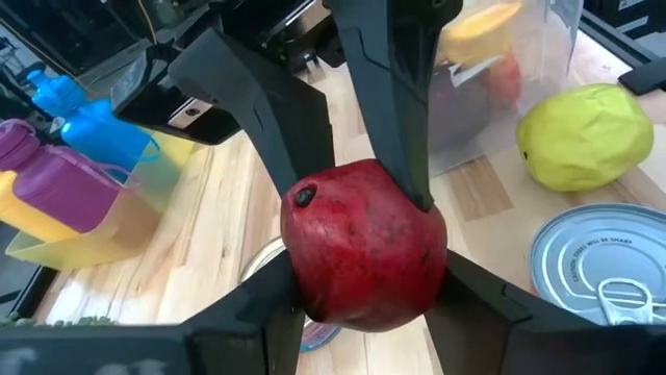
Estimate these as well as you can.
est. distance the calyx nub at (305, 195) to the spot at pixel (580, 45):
39.5 centimeters
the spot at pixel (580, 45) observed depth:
34.3 centimeters
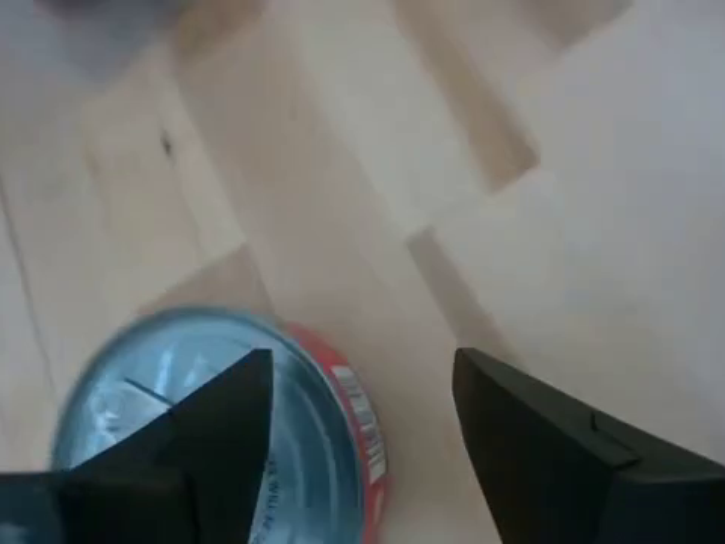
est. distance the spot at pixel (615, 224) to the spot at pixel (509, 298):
3.4 centimeters
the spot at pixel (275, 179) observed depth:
16.3 centimeters
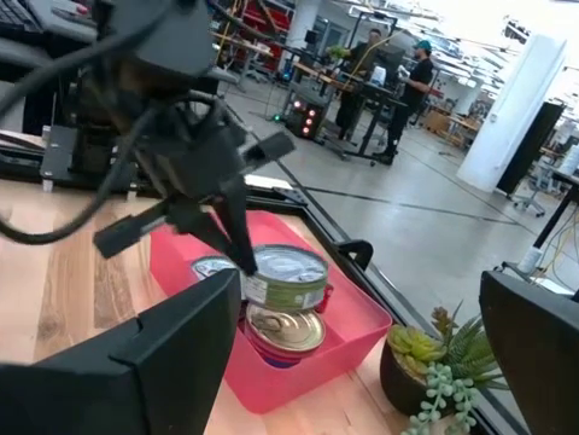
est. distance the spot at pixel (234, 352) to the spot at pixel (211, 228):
11.4 centimeters
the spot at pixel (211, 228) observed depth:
33.2 centimeters
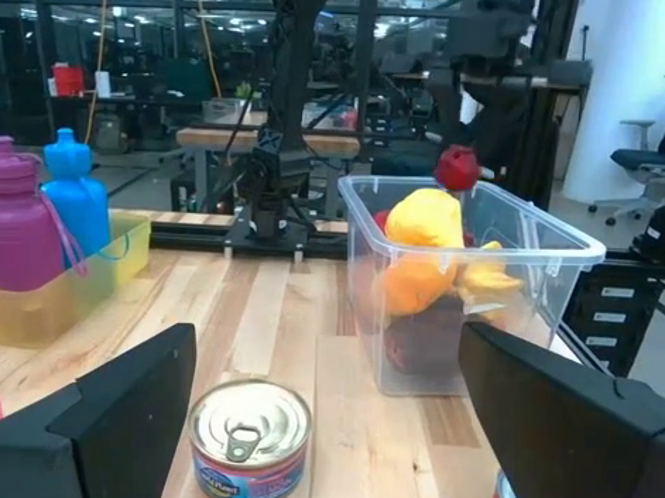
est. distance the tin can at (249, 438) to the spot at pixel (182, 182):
247.8 centimeters
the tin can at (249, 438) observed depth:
30.4 centimeters
